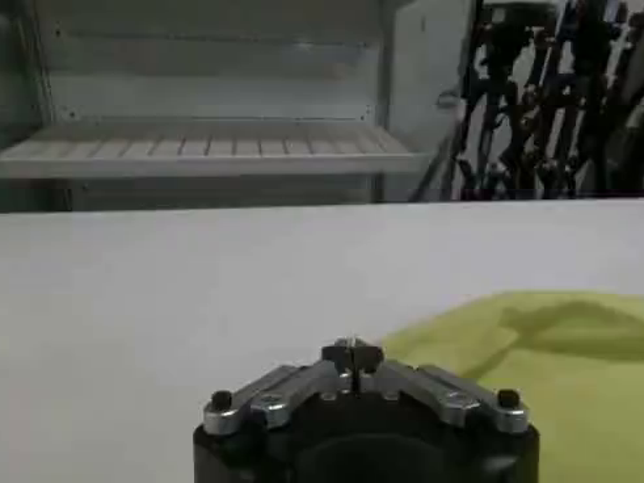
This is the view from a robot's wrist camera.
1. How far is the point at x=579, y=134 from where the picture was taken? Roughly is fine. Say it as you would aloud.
one hundred thirty-two centimetres
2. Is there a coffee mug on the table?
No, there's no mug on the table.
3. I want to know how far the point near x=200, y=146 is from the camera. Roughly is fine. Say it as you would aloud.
ninety-nine centimetres
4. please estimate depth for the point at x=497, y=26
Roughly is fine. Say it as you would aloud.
one hundred four centimetres
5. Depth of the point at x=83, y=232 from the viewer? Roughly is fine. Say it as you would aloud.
forty-three centimetres
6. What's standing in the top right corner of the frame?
A group of black tripod-like stands.
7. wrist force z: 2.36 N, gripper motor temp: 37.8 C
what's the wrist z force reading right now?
Wrist z force is 2.36 N.
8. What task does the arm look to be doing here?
It looks like it's about to handle the yellow-green cloth-like sheet, though the gripper isn't holding it yet.
